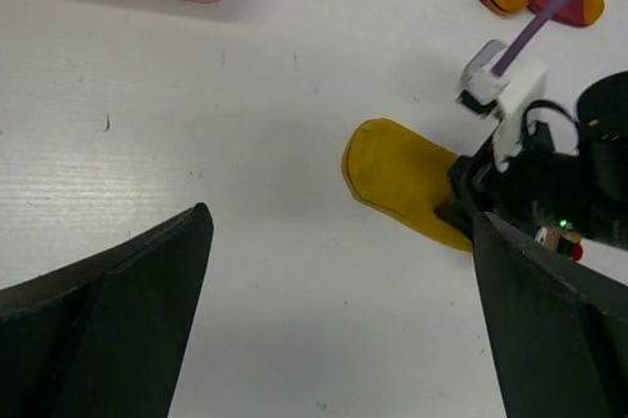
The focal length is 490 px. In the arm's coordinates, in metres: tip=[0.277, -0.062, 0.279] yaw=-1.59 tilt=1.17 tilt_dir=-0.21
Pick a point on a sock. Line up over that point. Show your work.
Sock: pixel (394, 169)
Spot straight below the gripper: (219, 258)
Offset right in the picture ≈ 0.151 m
Offset up in the picture ≈ 0.088 m
Picture right, in the arm's axes = (cos(yaw), sin(yaw)) = (cos(-1.59), sin(-1.59)) = (-0.019, -1.000)
Picture up, in the arm's axes = (-sin(yaw), cos(yaw)) = (1.000, -0.019)
Move = offset right × picture right + offset up × picture up = 0.151 × (-0.019, -1.000) + 0.088 × (1.000, -0.019) = (0.085, -0.153) m
Goal = tip + move = (0.277, -0.062) + (0.085, -0.153) = (0.362, -0.215) m
Distance to move = √(0.085² + (-0.153)²) = 0.175 m
Lined up already (within 0.02 m)? 0.175 ≥ 0.02, so no
